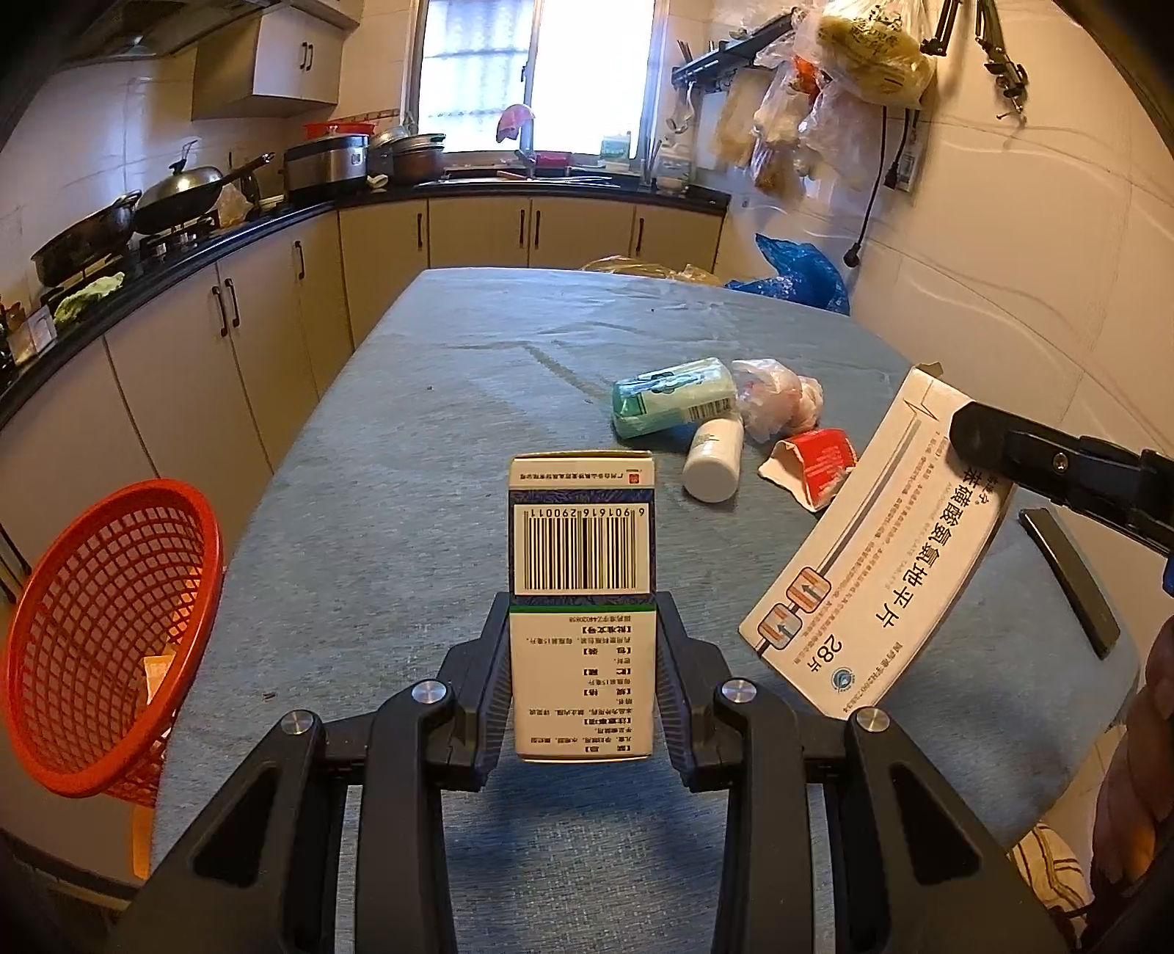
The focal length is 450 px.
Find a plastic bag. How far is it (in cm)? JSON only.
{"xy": [808, 279], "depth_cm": 84.7}
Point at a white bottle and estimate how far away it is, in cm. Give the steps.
Location: (711, 472)
Edges: (688, 454), (740, 459)
Size in the image = sqrt((740 - 688)**2 + (459 - 454)**2) = 52 px
Actual size ~ 2.7 cm
Depth = focal length * actual size / size in the image = 450 * 2.7 / 52 = 23.4 cm
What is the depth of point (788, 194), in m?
0.97
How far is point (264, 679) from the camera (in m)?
0.13
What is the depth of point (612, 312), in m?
0.46
